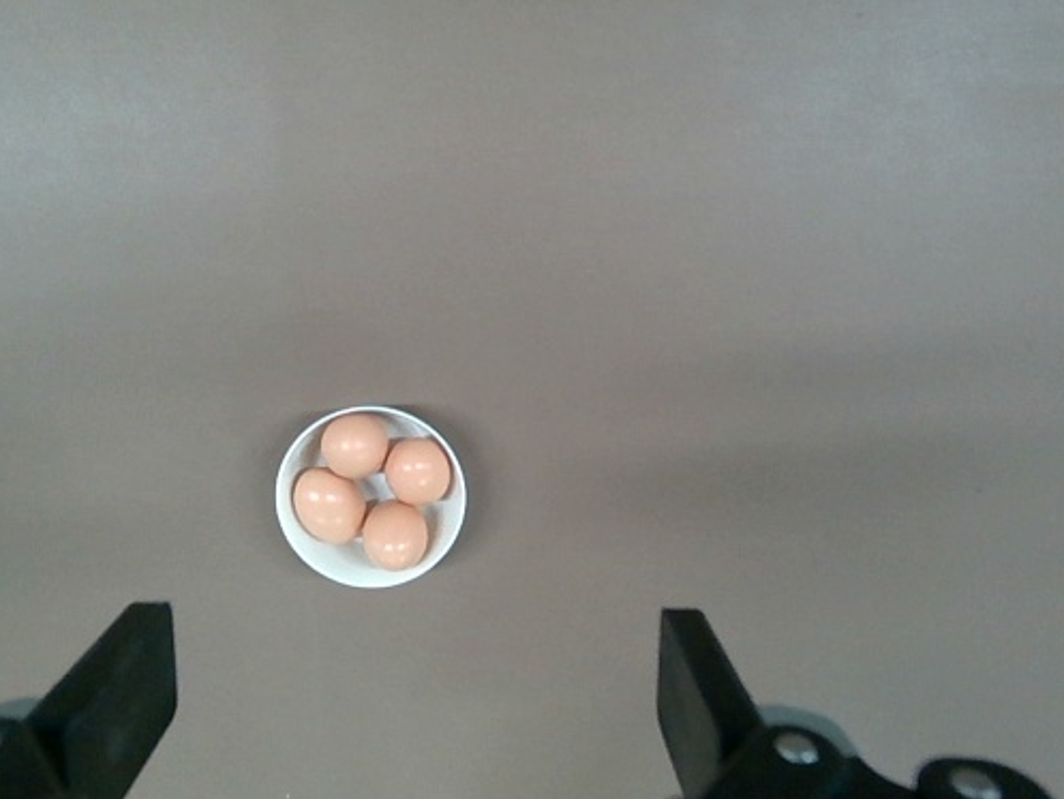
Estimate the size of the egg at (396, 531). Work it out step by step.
Real size ~ 4.1 cm
Edge pixels: (396, 502), (396, 568)
Size in pixels = 568 - 502 = 66 px
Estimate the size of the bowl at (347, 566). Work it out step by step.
Real size ~ 12.0 cm
Edge pixels: (277, 496), (465, 496)
Size in pixels = 465 - 277 = 188 px
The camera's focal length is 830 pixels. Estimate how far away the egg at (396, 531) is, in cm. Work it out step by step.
Distance from the camera = focal length * real size / size in pixels = 830 * 4.1 / 66 = 51.6 cm
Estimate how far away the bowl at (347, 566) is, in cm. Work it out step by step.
Distance from the camera = focal length * real size / size in pixels = 830 * 12.0 / 188 = 53.0 cm
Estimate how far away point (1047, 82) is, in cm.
53.8
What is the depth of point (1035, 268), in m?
0.56
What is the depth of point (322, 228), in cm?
53.8
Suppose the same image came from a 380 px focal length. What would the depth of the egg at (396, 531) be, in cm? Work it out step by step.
Distance from the camera = focal length * real size / size in pixels = 380 * 4.1 / 66 = 23.6 cm
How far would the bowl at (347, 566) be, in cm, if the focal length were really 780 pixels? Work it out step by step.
Distance from the camera = focal length * real size / size in pixels = 780 * 12.0 / 188 = 49.8 cm
